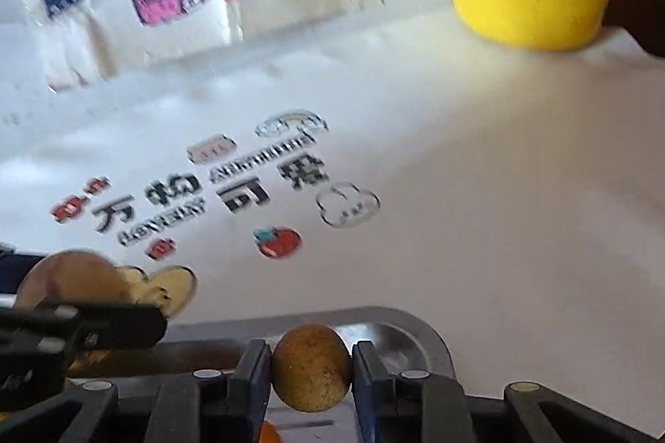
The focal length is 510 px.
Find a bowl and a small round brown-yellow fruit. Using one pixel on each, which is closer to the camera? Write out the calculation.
Bowl: at (517, 9), depth: about 42.4 cm
Small round brown-yellow fruit: at (310, 360), depth: about 13.0 cm
Compare the depths: 13.0 < 42.4
Closer to the camera: small round brown-yellow fruit
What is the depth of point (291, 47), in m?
0.519
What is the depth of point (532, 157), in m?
0.350
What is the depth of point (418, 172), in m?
0.354
